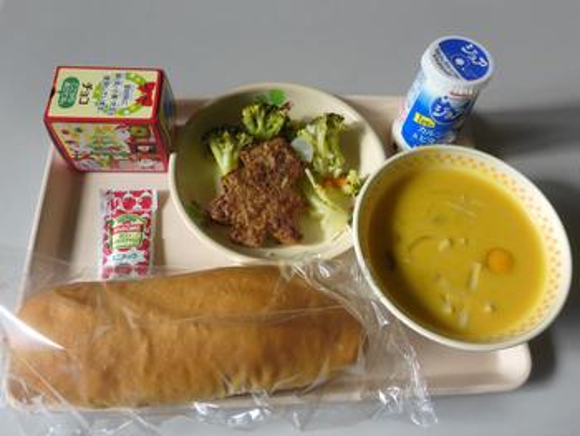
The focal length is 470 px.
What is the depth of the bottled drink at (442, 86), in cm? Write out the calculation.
Endpoints: (466, 37), (402, 150)
Physical size ≈ 10.1 cm
Size in pixels = √((466 - 402)² + (150 - 37)²) = 130 px
Distance from the camera = focal length × physical size / size in pixels = 470 × 10.1 / 130 = 36.5 cm
